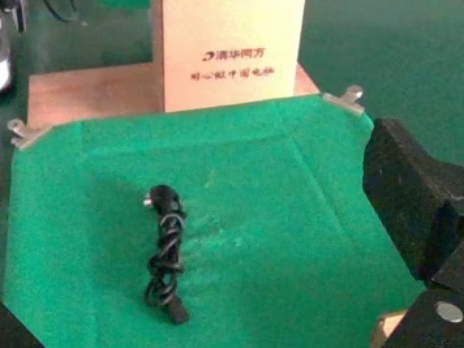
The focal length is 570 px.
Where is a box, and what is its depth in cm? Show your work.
Position in the image: (226, 43)
Opposite edges: (153, 1), (304, 1)
Size in pixels = 304 − 153 = 151 px
Real size ≈ 41.5 cm
Distance from the camera = focal length × real size ÷ size in pixels = 570 × 41.5 ÷ 151 = 156.7 cm
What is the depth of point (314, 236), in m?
0.743
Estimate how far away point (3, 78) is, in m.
2.357
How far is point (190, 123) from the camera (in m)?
0.965
